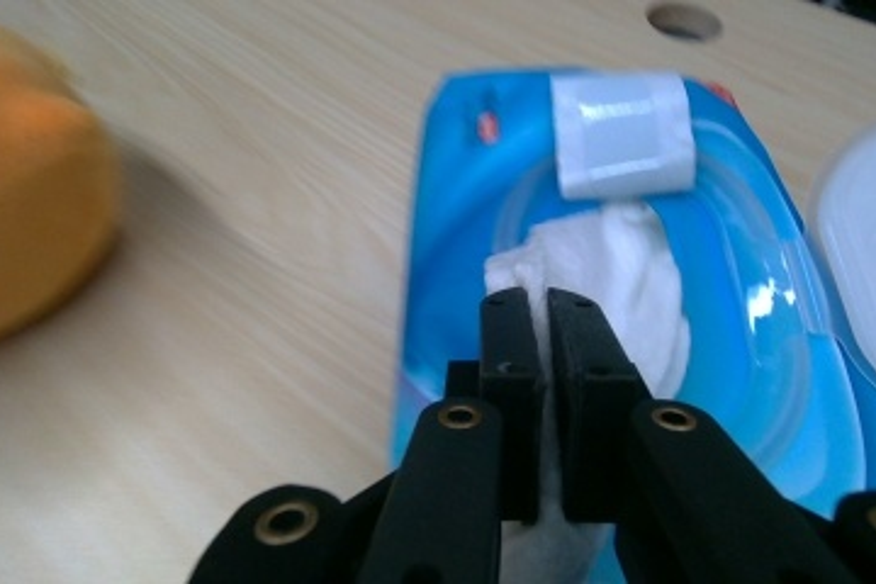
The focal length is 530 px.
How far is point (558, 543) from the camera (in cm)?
7.9
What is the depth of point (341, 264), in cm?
21.5
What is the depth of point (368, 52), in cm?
29.7
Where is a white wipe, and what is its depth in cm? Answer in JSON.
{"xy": [624, 132], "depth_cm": 14.8}
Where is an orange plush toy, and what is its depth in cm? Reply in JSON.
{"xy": [42, 164], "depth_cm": 16.5}
